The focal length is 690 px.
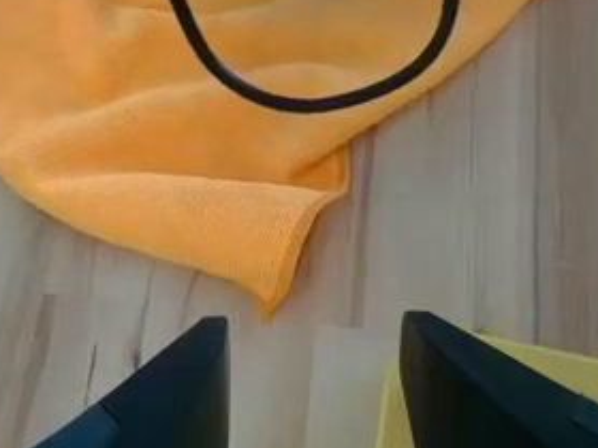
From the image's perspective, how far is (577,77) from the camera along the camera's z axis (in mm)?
351

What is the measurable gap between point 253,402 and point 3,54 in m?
0.219

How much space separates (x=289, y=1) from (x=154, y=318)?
0.176m

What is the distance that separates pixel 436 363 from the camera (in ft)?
0.294

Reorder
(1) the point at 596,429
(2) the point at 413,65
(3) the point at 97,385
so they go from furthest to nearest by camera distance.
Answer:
(2) the point at 413,65 → (3) the point at 97,385 → (1) the point at 596,429

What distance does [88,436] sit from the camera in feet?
0.214

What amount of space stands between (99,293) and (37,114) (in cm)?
9.6

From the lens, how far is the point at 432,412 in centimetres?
9.3

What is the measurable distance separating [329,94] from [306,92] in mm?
11

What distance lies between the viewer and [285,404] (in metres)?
0.307

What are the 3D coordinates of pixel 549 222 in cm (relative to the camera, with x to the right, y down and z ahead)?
(11.6, 0.0, 33.0)

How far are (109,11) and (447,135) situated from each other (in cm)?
18.5

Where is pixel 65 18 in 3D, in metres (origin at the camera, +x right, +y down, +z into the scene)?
(-0.124, -0.109, 0.356)

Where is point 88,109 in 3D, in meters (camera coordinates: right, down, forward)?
(-0.106, -0.057, 0.339)

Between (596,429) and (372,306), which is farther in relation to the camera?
(372,306)

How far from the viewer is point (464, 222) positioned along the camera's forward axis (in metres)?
0.330

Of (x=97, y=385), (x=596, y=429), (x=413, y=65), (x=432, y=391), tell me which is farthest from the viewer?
(x=413, y=65)

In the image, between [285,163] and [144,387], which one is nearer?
[144,387]

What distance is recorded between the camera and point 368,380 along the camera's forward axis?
0.310 metres

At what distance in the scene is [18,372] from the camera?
31.1 cm

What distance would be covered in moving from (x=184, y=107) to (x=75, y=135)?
5.4cm

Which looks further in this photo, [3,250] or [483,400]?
[3,250]

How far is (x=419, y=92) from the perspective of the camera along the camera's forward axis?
34.2cm
